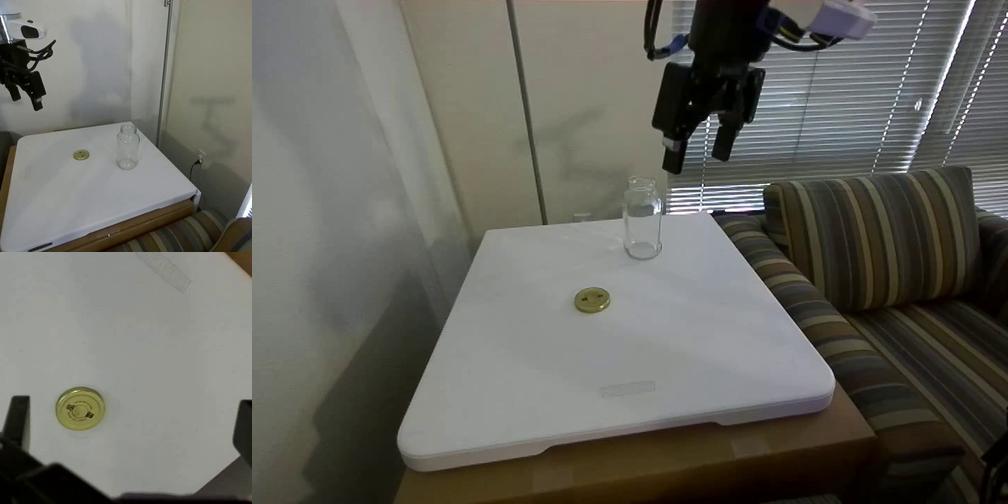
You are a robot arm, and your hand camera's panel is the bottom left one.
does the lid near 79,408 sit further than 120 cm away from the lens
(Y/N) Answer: N
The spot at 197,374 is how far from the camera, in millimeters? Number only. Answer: 535
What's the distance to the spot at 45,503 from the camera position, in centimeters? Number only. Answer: 8.4
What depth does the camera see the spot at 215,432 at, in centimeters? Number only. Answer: 59.6
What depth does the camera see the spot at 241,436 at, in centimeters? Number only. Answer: 16.6
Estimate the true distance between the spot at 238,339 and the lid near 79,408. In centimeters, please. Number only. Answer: 22.6
